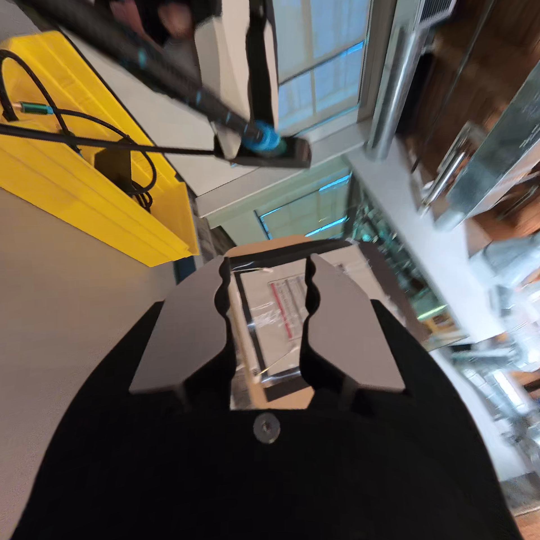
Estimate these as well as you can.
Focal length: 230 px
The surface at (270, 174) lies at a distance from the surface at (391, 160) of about 1.7 m.
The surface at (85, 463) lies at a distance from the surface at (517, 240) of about 3.0 m.
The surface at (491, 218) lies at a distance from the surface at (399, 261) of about 1.3 m.
